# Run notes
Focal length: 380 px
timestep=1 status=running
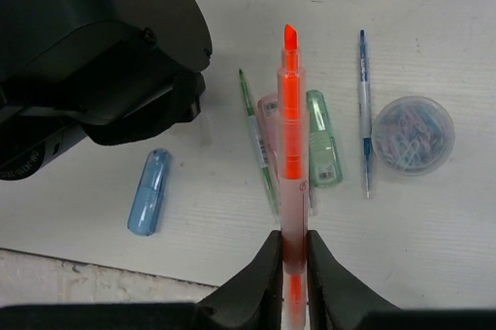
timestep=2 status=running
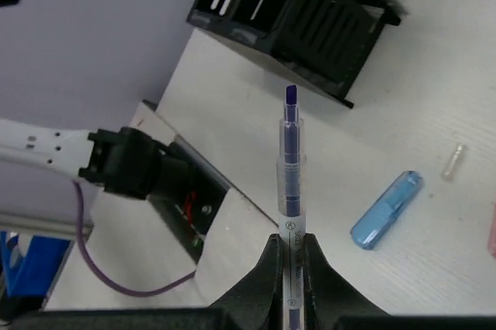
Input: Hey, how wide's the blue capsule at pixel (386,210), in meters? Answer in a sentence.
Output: From the image, the width of the blue capsule at pixel (386,210) is estimated at 0.024 meters.
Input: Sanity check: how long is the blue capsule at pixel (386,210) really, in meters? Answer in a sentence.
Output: At its longest, the blue capsule at pixel (386,210) measures roughly 0.084 meters.
